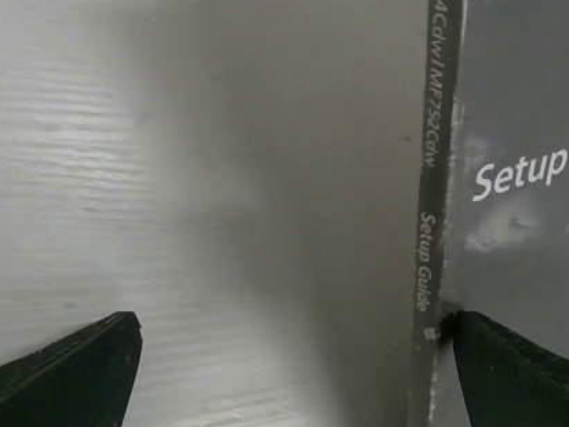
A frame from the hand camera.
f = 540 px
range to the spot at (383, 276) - 8.2 in
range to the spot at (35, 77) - 5.9 in
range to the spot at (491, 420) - 4.5 in
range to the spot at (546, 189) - 5.5 in
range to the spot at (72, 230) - 5.9 in
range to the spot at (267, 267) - 7.1 in
